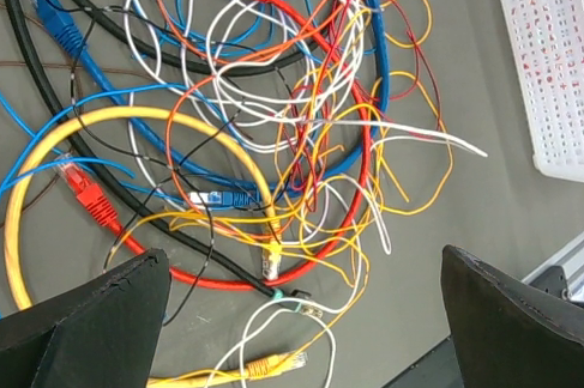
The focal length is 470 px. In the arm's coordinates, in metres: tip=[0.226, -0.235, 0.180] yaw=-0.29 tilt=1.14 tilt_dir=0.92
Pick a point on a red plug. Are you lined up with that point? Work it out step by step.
Red plug: pixel (86, 191)
Where the gripper would land if it went straight down: (139, 261)
Error right in the picture ≈ -0.035 m
Error up in the picture ≈ 0.039 m
Picture right, in the arm's axes = (cos(yaw), sin(yaw)) = (cos(-0.29), sin(-0.29)) = (0.958, -0.286)
Picture up, in the arm's axes = (-sin(yaw), cos(yaw)) = (0.286, 0.958)
Move = error right * picture right + error up * picture up = -0.035 * (0.958, -0.286) + 0.039 * (0.286, 0.958) = (-0.022, 0.047) m
Goal = tip + move = (0.226, -0.235) + (-0.022, 0.047) = (0.204, -0.188) m
Length of the move = sqrt((-0.022)^2 + 0.047^2) = 0.052 m
Lined up (within 0.02 m)? 0.052 >= 0.02, so no
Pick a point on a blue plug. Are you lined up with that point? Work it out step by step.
Blue plug: pixel (54, 20)
Where the gripper would land if it went straight down: (139, 261)
Error right in the picture ≈ -0.058 m
Error up in the picture ≈ 0.130 m
Picture right, in the arm's axes = (cos(yaw), sin(yaw)) = (cos(-0.29), sin(-0.29)) = (0.958, -0.286)
Picture up, in the arm's axes = (-sin(yaw), cos(yaw)) = (0.286, 0.958)
Move = error right * picture right + error up * picture up = -0.058 * (0.958, -0.286) + 0.130 * (0.286, 0.958) = (-0.018, 0.141) m
Goal = tip + move = (0.226, -0.235) + (-0.018, 0.141) = (0.208, -0.094) m
Length of the move = sqrt((-0.018)^2 + 0.141^2) = 0.142 m
Lined up (within 0.02 m)? 0.142 >= 0.02, so no
